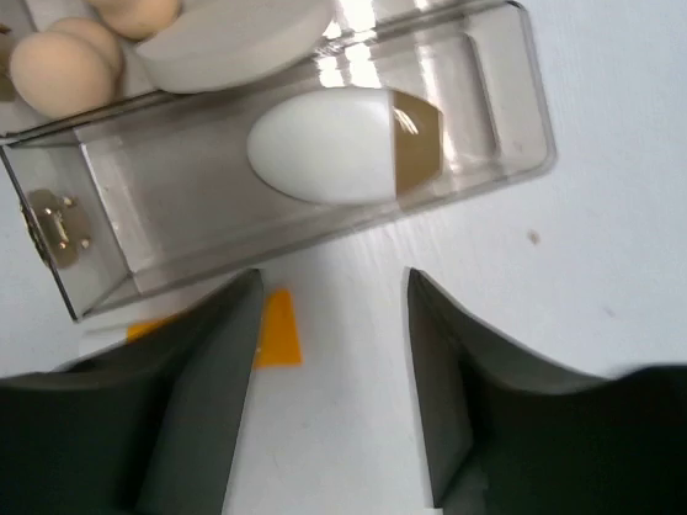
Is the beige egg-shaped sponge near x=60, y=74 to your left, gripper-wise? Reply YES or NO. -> YES.
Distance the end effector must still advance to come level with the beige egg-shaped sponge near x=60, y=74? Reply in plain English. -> The axial distance from the jaws to the beige egg-shaped sponge near x=60, y=74 is 9.2 cm.
